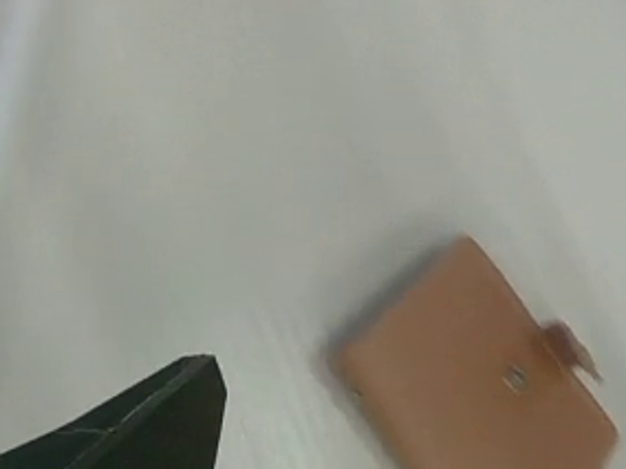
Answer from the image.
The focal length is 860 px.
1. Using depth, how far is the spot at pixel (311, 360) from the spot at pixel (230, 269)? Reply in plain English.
Straight-line distance, the spot at pixel (311, 360) to the spot at pixel (230, 269): 41 mm.
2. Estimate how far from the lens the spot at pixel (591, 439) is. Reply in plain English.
Looking through the camera, the spot at pixel (591, 439) is about 317 mm away.
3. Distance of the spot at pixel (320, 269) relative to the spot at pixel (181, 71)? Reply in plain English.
The vector from the spot at pixel (181, 71) to the spot at pixel (320, 269) has a length of 82 mm.
